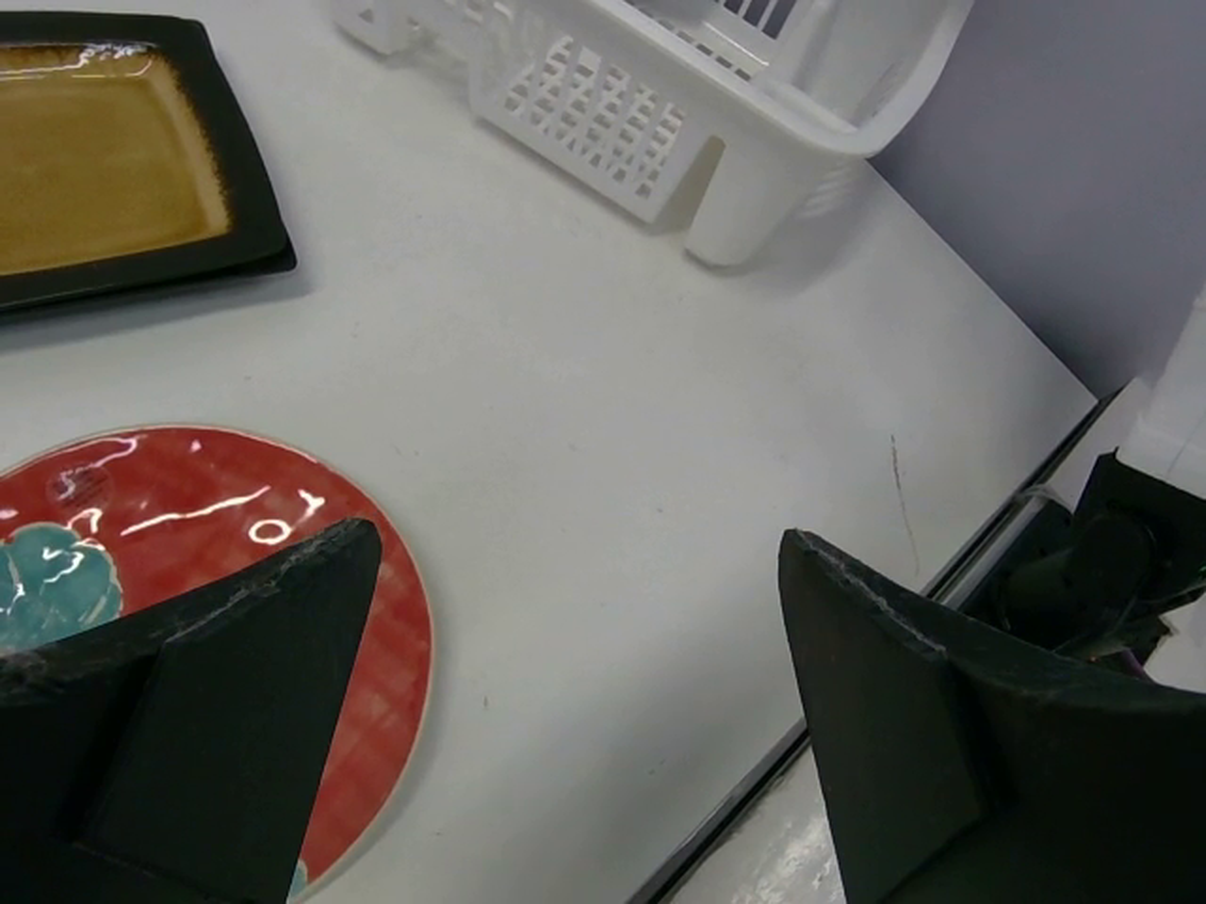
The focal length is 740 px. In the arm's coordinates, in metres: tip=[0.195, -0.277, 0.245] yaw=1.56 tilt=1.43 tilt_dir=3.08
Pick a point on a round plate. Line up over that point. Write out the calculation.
Round plate: at (127, 518)
Spot straight below the gripper: (427, 736)
Gap right in the picture ≈ -0.143 m
Gap up in the picture ≈ 0.079 m
Picture right, in the arm's axes = (cos(yaw), sin(yaw)) = (cos(1.56), sin(1.56)) = (0.011, 1.000)
Picture up, in the arm's axes = (-sin(yaw), cos(yaw)) = (-1.000, 0.011)
Move = gap right × picture right + gap up × picture up = -0.143 × (0.011, 1.000) + 0.079 × (-1.000, 0.011) = (-0.081, -0.142) m
Goal = tip + move = (0.195, -0.277) + (-0.081, -0.142) = (0.114, -0.419) m
Length of the move = √((-0.081)² + (-0.142)²) = 0.163 m
Lined up before moving (within 0.02 m)? 0.163 ≥ 0.02, so no
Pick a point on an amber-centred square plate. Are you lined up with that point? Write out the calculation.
Amber-centred square plate: at (136, 187)
Spot straight below the gripper: (427, 736)
Gap right in the picture ≈ -0.192 m
Gap up in the picture ≈ 0.264 m
Picture right, in the arm's axes = (cos(yaw), sin(yaw)) = (cos(1.56), sin(1.56)) = (0.011, 1.000)
Picture up, in the arm's axes = (-sin(yaw), cos(yaw)) = (-1.000, 0.011)
Move = gap right × picture right + gap up × picture up = -0.192 × (0.011, 1.000) + 0.264 × (-1.000, 0.011) = (-0.266, -0.189) m
Goal = tip + move = (0.195, -0.277) + (-0.266, -0.189) = (-0.071, -0.466) m
Length of the move = √((-0.266)² + (-0.189)²) = 0.326 m
Lined up (within 0.02 m)? 0.326 ≥ 0.02, so no
